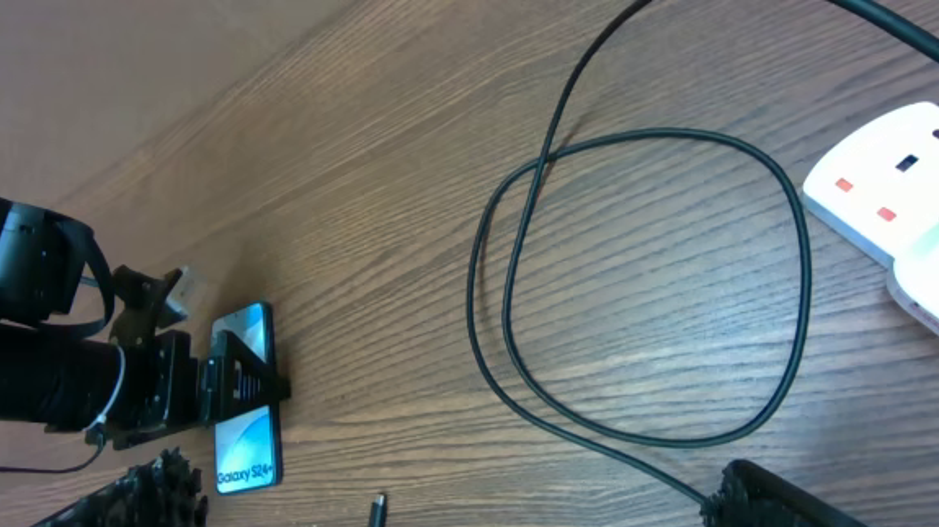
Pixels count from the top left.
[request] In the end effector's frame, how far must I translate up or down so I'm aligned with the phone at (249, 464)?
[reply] down by 0.241 meters
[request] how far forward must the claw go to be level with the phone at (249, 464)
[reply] 0.266 meters
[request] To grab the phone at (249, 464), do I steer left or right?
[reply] left
